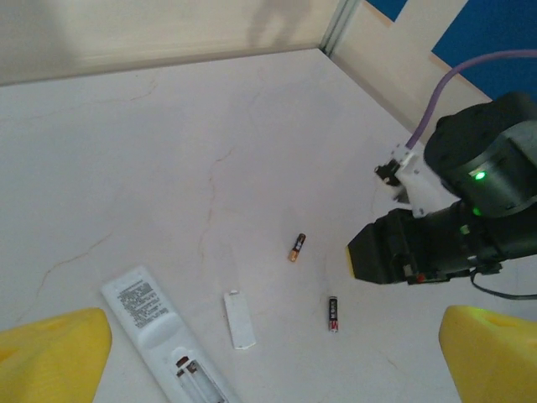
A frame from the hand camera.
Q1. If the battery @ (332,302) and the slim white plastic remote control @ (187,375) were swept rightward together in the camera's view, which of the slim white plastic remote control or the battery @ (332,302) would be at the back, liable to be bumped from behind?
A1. The slim white plastic remote control

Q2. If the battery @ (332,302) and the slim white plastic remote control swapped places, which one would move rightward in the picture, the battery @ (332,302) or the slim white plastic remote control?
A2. The slim white plastic remote control

